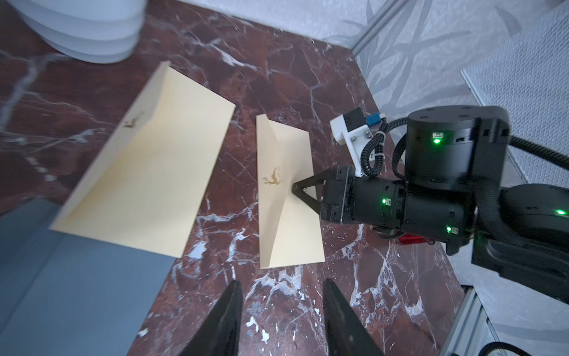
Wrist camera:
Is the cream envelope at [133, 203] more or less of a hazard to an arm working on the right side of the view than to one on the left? Less
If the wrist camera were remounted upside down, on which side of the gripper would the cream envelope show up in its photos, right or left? Right
